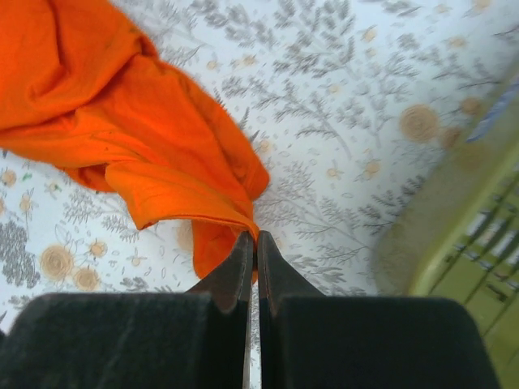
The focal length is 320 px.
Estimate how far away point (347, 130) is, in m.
0.338
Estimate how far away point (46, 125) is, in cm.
33.5
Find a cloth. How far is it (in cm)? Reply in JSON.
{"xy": [94, 107], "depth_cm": 33.3}
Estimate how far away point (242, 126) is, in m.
0.348
